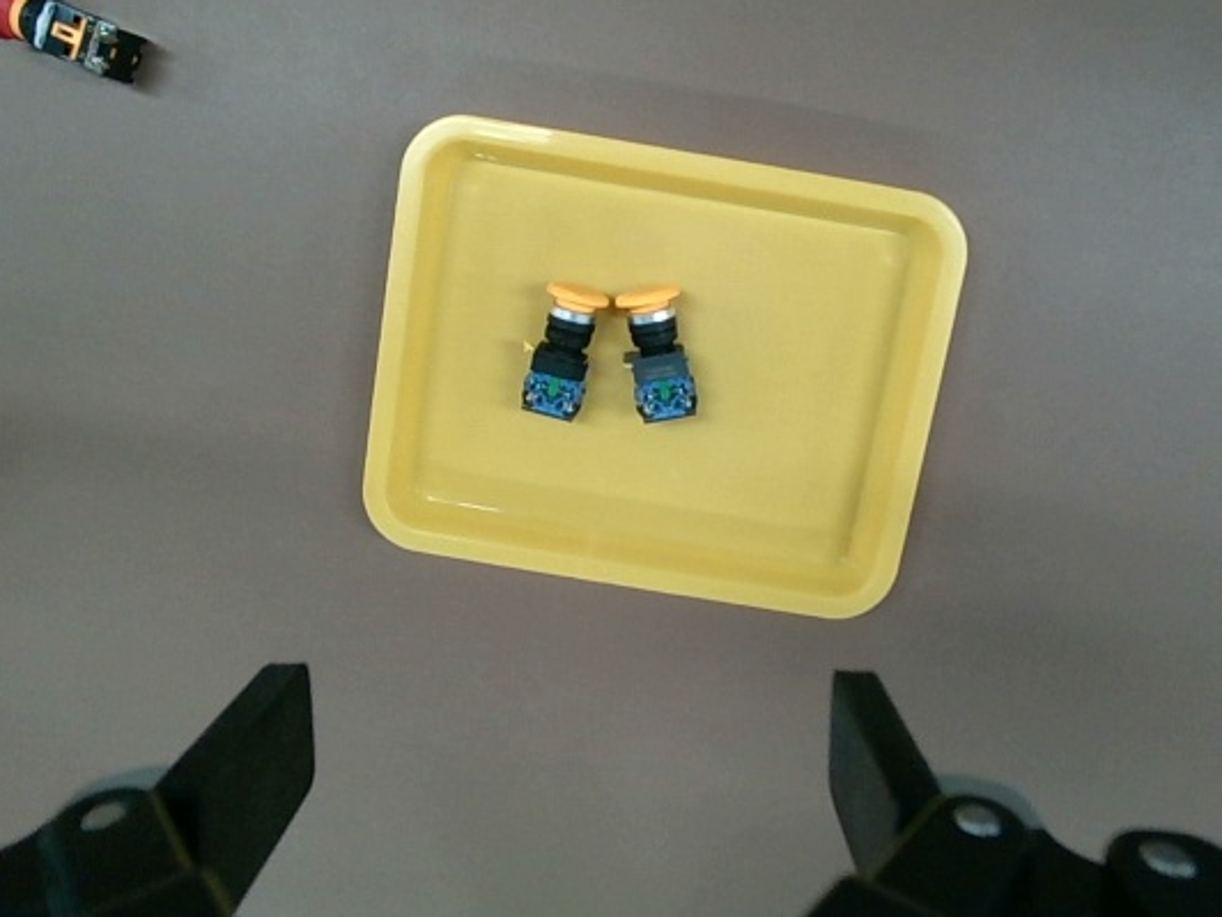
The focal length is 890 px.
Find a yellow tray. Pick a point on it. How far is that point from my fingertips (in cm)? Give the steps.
Where the fingertips would meet: at (581, 692), depth: about 16.4 cm
Yellow tray: at (763, 502), depth: about 57.4 cm
Ahead = object depth - fingertip depth = 57.4 - 16.4 = 41.0 cm
Right of the fingertips: about 9.1 cm
Down from the fingertips: about 2.6 cm
Straight-line distance = sqrt(ahead^2 + right^2 + down^2) = sqrt(41.0^2 + 9.1^2 + 2.6^2) = 42.1 cm
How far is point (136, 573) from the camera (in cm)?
59.1
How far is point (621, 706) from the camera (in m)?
0.60
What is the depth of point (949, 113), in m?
0.53
